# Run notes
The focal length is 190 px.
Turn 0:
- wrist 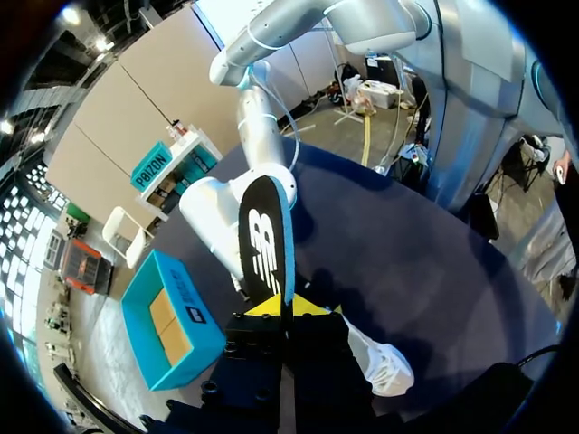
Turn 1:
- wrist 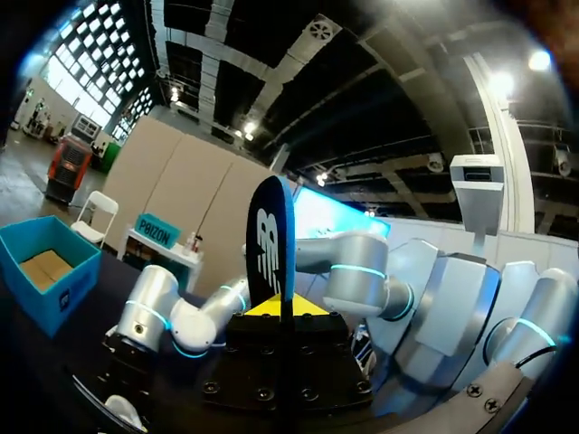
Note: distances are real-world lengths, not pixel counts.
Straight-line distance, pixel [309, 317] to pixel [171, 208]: 2.19 m.
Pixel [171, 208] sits 1.84 m from the camera.
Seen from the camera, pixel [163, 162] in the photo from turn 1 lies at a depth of 1.83 m.
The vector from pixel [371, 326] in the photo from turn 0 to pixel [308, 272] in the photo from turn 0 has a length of 0.20 m.
